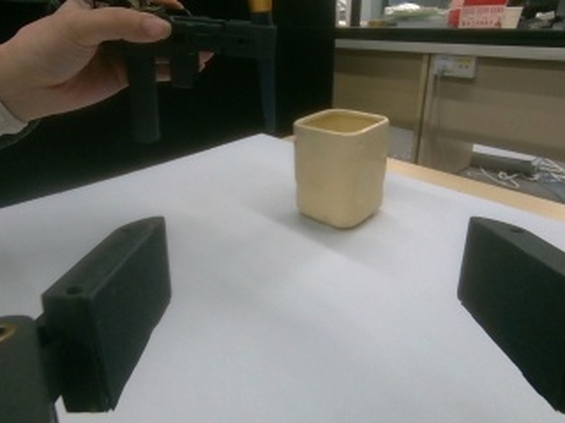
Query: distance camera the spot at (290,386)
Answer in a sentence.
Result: Seen from the camera, the spot at (290,386) lies at a depth of 9.9 in.
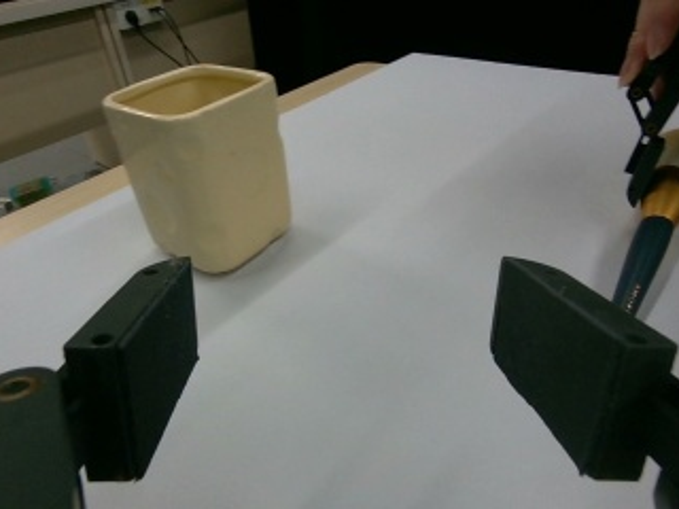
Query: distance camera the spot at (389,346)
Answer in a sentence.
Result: Seen from the camera, the spot at (389,346) lies at a depth of 9.6 in.
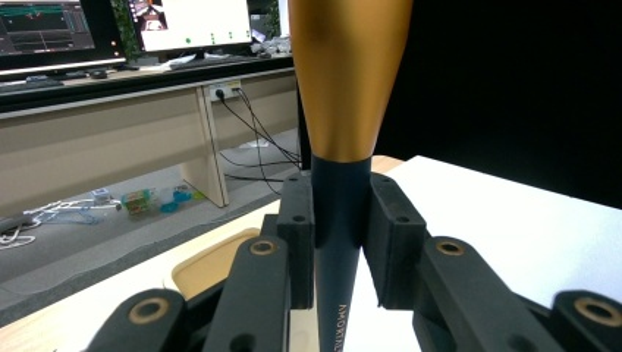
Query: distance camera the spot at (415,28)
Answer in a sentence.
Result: Seen from the camera, the spot at (415,28) lies at a depth of 41.8 in.
